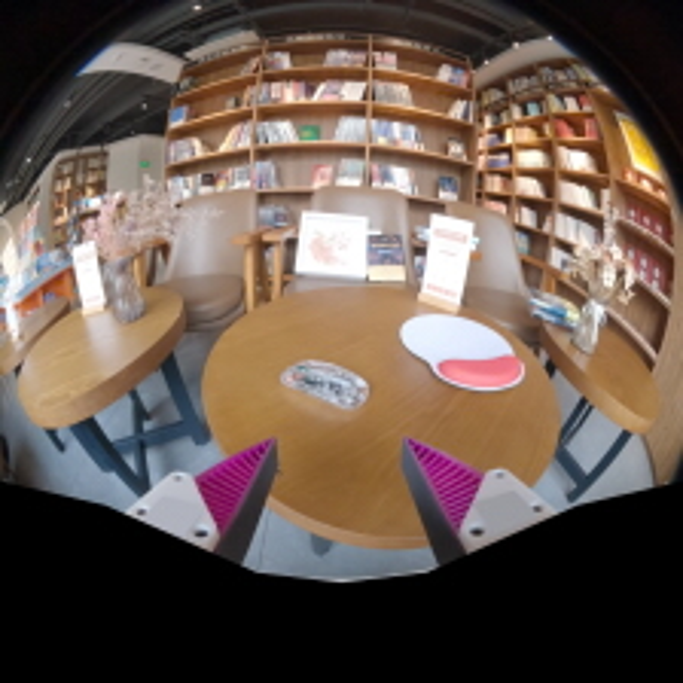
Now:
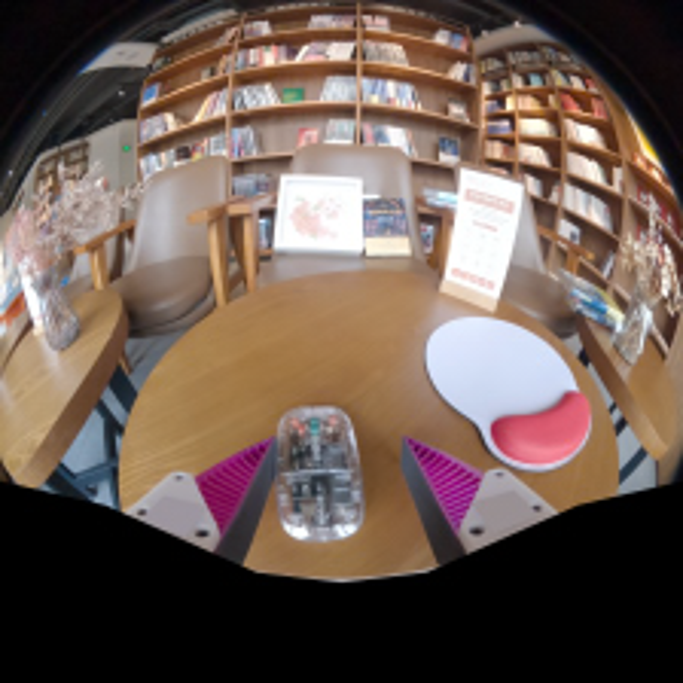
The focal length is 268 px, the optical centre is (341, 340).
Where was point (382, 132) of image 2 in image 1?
[388, 172]
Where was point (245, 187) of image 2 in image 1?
[265, 217]
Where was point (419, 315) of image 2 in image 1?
[400, 312]
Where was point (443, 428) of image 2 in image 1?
[407, 363]
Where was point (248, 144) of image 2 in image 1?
[269, 178]
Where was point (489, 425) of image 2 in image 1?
[437, 363]
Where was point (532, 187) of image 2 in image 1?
[526, 218]
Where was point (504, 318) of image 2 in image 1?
[463, 316]
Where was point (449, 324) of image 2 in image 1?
[419, 318]
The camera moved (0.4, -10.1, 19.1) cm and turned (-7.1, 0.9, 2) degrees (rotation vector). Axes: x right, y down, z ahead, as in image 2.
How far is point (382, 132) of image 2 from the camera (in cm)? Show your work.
In image 1: (388, 172)
Lens distortion: too large to triangulate
Depth ≈ 136.0 cm
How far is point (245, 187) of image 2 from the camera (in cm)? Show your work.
In image 1: (265, 217)
Lens distortion: too large to triangulate
Depth ≈ 155.3 cm
